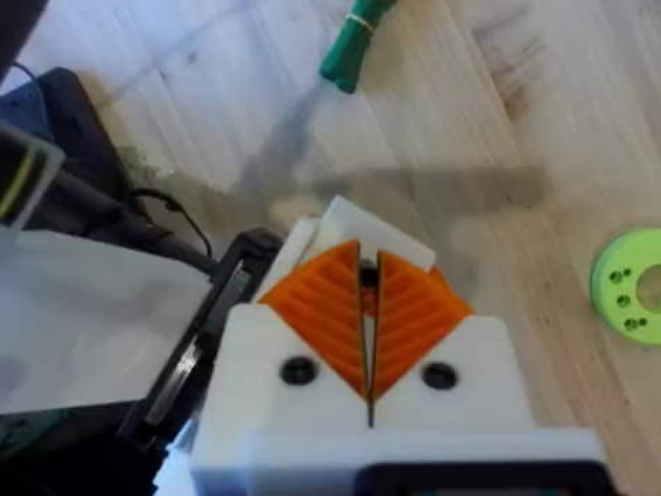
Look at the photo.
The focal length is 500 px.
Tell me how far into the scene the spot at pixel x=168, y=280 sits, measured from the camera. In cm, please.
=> I'd estimate 19.2 centimetres.
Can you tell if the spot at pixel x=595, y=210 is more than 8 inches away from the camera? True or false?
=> True.
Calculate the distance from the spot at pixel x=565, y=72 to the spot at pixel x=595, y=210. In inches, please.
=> Estimated: 4.2 inches.
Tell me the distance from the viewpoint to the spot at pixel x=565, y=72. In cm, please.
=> It's about 36.4 centimetres away.
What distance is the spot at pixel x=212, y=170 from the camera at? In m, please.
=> 0.403 metres, roughly.
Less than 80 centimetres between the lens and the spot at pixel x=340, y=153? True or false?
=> True.
